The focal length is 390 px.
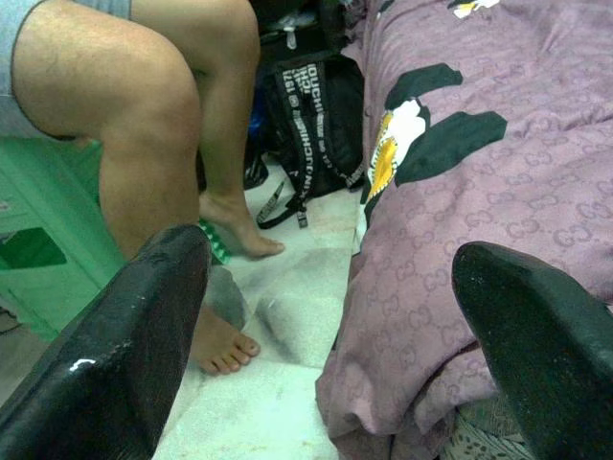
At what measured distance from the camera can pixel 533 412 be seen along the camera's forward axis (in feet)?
0.23

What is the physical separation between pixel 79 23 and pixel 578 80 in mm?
483

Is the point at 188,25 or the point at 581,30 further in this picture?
the point at 188,25

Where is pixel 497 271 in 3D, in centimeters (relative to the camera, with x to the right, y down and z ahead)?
(3.9, 0.8, 8.1)

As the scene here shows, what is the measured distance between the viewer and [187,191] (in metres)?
0.50

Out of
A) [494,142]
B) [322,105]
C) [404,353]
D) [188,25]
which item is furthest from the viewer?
[322,105]

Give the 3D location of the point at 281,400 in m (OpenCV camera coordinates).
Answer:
(-0.048, 0.295, 0.681)

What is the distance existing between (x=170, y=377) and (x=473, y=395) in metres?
0.16

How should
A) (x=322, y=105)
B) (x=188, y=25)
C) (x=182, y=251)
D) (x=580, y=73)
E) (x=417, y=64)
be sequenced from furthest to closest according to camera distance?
(x=322, y=105)
(x=188, y=25)
(x=417, y=64)
(x=580, y=73)
(x=182, y=251)

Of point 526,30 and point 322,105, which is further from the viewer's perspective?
point 322,105

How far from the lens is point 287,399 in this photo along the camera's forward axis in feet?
2.22

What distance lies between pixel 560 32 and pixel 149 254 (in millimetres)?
533

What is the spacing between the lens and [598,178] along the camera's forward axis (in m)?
0.23

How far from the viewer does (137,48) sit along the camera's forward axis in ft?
1.34

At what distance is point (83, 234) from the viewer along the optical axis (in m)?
0.63

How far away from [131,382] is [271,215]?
1.03 m

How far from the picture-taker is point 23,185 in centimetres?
57.4

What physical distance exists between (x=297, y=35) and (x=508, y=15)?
62.7 cm

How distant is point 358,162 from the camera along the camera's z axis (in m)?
1.04

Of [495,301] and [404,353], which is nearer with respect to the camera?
[495,301]

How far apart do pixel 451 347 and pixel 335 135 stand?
88.3 cm

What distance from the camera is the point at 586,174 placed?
23.0cm

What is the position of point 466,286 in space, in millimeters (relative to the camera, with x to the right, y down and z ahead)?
(39, 14, 96)
